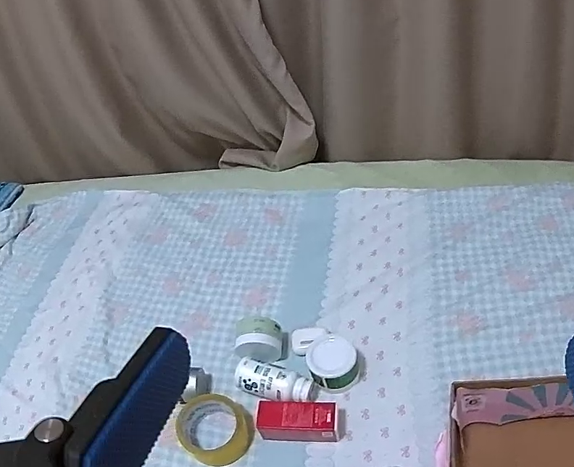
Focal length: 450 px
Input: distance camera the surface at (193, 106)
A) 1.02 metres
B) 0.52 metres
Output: A)
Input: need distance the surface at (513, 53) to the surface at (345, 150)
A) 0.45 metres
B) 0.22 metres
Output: A)
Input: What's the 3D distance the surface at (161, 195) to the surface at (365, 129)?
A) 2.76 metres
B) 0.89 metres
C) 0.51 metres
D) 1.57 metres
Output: C)
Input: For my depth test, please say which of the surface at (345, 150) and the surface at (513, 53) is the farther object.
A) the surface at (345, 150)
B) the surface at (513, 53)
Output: A)
